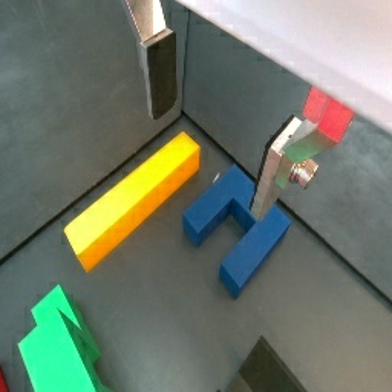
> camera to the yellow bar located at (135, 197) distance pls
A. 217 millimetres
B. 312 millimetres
B
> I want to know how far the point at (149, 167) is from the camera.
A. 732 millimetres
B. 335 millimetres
B
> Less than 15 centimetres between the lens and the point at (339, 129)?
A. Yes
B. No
A
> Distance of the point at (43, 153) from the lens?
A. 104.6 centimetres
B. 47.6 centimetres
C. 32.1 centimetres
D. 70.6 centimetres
C
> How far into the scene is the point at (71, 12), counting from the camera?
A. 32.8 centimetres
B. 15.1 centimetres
A
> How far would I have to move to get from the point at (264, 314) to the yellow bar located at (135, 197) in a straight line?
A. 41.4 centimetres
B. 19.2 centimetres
B
